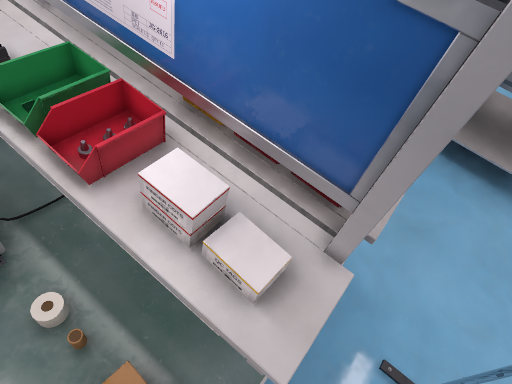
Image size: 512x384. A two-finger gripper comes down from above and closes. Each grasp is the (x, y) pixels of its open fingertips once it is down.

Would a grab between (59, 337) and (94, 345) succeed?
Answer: Yes

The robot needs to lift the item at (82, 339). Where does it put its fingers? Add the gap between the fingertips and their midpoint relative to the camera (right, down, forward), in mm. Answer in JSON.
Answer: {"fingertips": [[67, 349], [89, 331]], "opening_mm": 53, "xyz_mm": [-406, 338, 769]}

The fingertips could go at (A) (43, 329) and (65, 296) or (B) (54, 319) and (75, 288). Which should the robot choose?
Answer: A

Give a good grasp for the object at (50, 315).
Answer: [[32, 325], [69, 297]]

